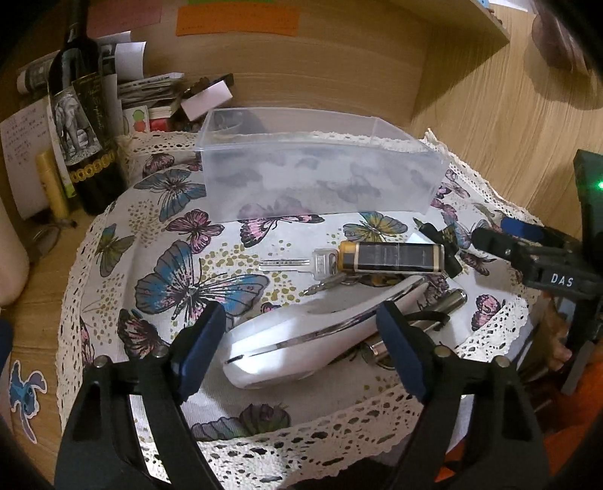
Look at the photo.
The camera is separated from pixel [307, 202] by 0.212 m.
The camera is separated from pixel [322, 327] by 0.102 m.
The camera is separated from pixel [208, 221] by 0.200 m.
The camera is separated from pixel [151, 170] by 0.246 m.
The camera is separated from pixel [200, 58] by 0.264 m.
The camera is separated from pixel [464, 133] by 0.346 m.
